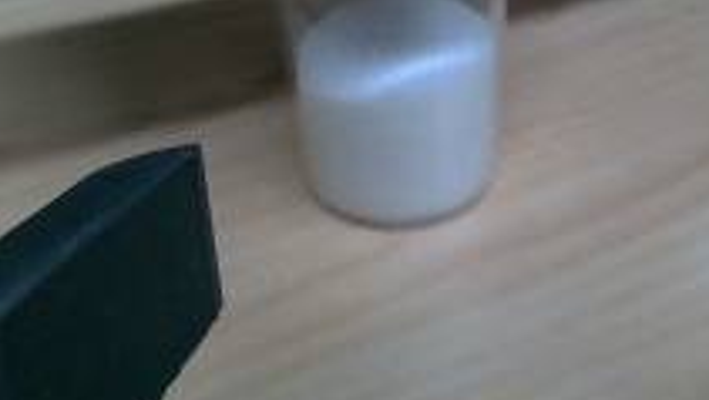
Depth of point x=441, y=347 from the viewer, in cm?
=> 21.5 centimetres.
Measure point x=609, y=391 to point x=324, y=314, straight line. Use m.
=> 0.086 metres.
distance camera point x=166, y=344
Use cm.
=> 8.8 centimetres.
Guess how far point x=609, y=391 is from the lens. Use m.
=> 0.199 metres.
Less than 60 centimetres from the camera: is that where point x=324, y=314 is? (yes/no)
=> Yes.
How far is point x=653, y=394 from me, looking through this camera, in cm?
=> 19.7 centimetres.
